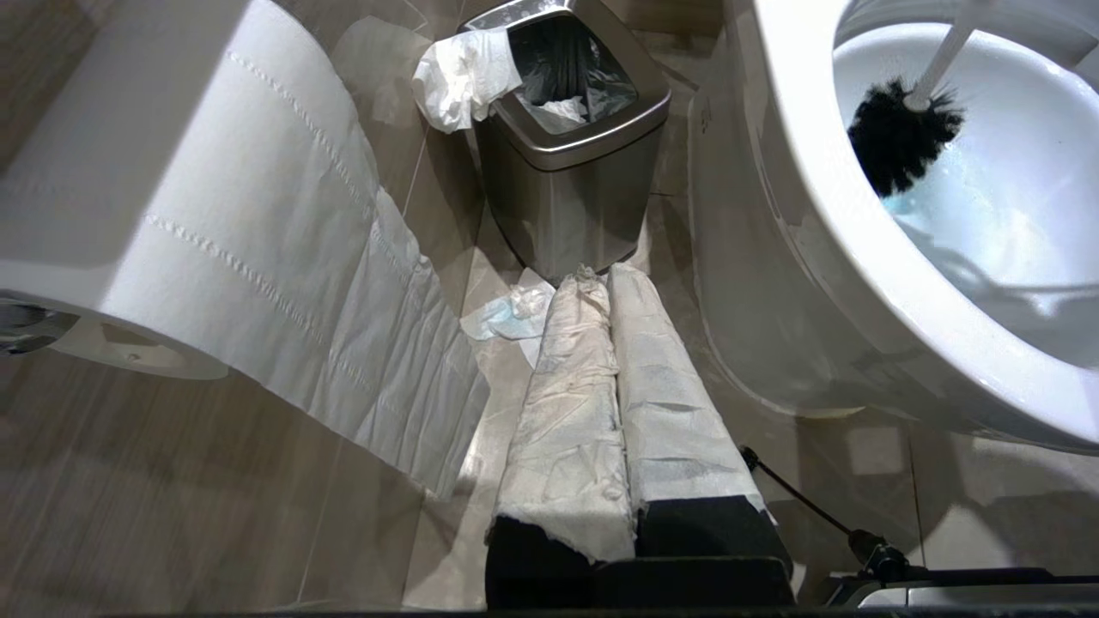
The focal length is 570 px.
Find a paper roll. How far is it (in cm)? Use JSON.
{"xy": [203, 228], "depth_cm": 14.6}
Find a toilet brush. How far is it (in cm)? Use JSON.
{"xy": [906, 123], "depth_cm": 56.7}
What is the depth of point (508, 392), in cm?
74.8
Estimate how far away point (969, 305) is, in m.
0.336
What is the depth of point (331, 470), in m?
0.439
